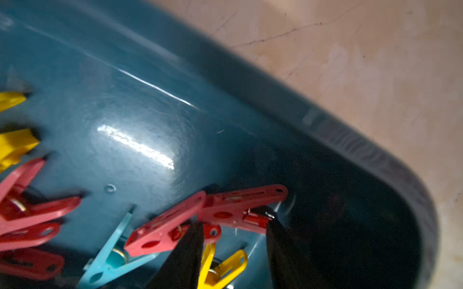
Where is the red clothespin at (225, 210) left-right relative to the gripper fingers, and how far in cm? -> About 0.4 cm to the left.
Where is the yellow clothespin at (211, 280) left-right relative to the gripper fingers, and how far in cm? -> About 1.5 cm to the left.
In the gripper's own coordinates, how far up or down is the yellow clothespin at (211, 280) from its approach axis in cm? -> Target offset 4.0 cm down.
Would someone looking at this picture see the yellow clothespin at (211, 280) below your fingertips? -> Yes.
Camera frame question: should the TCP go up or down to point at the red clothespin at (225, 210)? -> Up, as the camera sees it.
